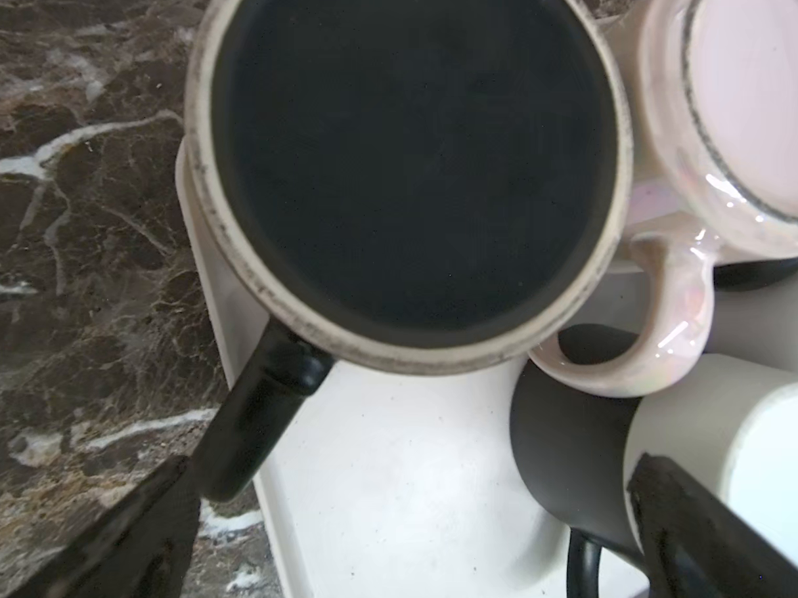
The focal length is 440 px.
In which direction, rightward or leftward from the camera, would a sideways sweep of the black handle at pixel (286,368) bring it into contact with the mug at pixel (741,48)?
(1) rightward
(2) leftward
1
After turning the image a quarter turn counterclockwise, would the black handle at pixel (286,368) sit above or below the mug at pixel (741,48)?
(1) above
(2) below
2
